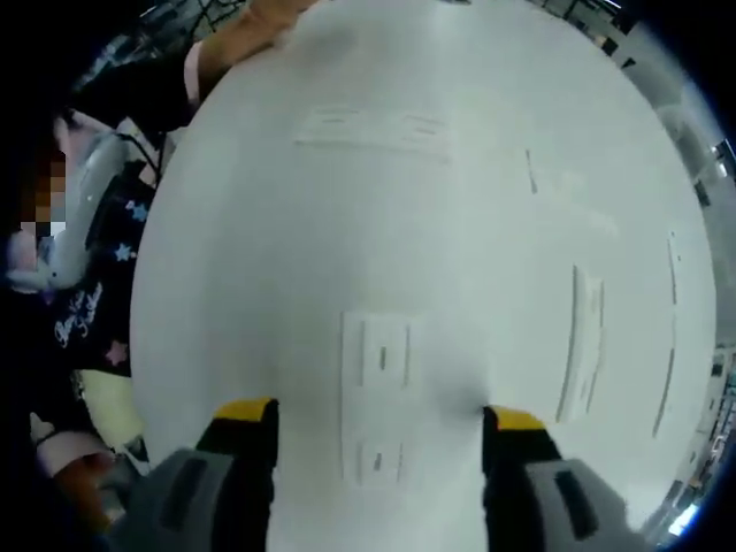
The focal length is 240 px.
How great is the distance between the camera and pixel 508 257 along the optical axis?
117 millimetres

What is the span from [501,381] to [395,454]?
0.069 metres

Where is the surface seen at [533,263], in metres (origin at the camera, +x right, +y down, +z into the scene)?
(0.088, -0.017, 0.117)

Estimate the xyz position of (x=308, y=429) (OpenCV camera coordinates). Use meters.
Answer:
(-0.036, 0.071, 0.108)

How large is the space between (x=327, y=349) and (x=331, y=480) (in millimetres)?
80

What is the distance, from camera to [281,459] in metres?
0.106

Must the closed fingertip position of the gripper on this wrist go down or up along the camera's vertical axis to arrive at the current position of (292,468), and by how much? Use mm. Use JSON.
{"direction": "down", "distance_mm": 45}

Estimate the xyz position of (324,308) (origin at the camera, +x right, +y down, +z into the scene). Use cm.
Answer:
(-2.5, 0.8, 11.4)

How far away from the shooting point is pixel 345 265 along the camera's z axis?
0.116 m

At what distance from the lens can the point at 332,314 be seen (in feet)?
0.373

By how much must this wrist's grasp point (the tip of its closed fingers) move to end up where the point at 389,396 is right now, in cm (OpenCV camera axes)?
(-0.6, -0.5, -1.7)

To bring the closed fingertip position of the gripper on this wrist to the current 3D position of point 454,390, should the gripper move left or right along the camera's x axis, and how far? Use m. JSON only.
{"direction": "right", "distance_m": 0.028}

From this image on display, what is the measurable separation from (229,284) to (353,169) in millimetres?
93

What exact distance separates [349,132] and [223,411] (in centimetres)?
16.2

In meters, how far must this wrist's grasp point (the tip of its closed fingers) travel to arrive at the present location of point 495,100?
0.224

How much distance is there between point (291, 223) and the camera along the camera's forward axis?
0.118m

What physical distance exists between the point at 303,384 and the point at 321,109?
170 mm

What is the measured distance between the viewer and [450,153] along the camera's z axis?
0.402 feet

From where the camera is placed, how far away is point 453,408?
0.361 ft

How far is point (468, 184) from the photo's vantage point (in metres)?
0.121

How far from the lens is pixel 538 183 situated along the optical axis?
122 millimetres

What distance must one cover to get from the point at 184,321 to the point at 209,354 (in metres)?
0.028
